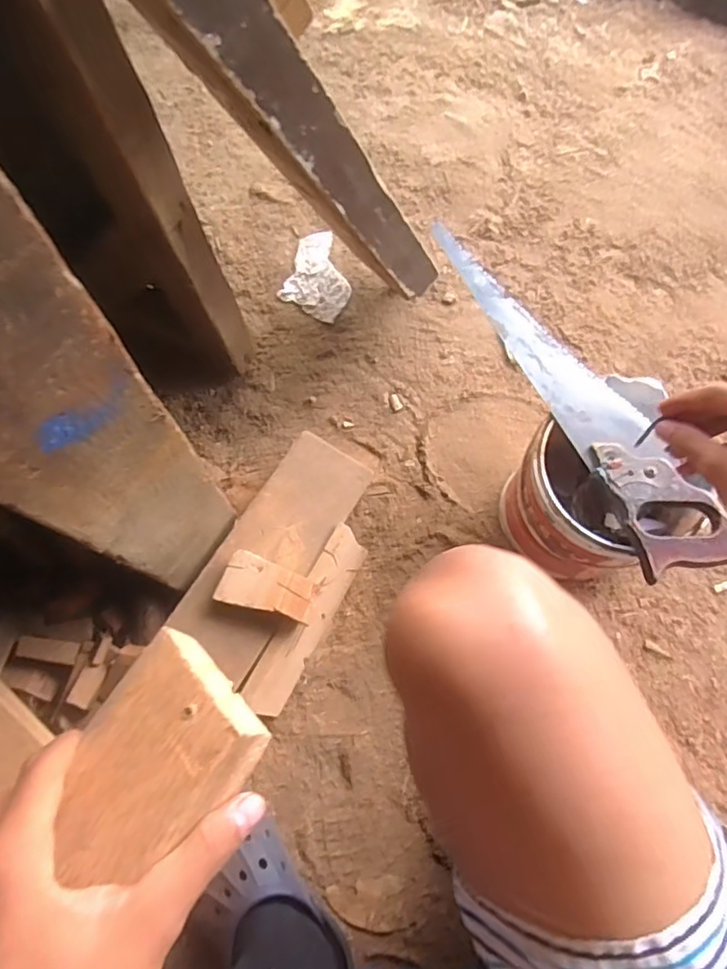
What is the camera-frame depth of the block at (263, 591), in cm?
61.7
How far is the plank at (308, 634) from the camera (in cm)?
67.5
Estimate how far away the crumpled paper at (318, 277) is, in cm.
87.5
